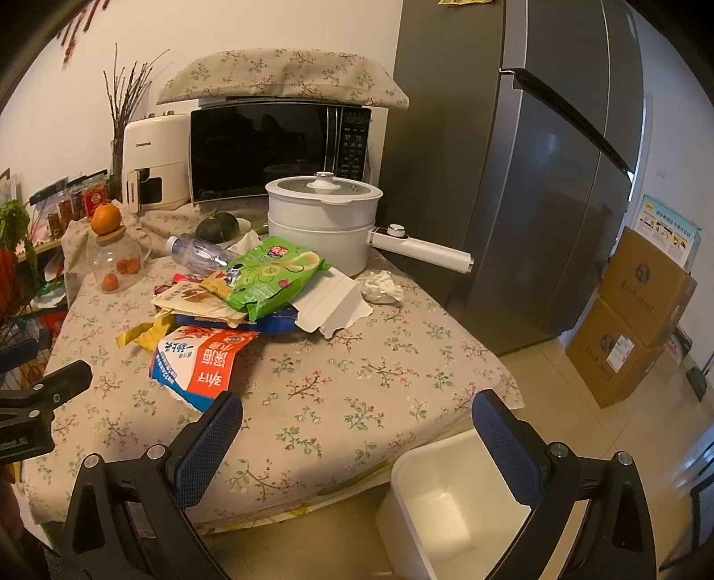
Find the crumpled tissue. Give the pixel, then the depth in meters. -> column 382, row 285, 0.477 m
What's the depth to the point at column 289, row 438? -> ~0.271 m
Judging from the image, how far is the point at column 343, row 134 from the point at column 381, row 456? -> ~0.668 m
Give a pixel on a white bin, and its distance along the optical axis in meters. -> column 450, row 504, 0.443 m
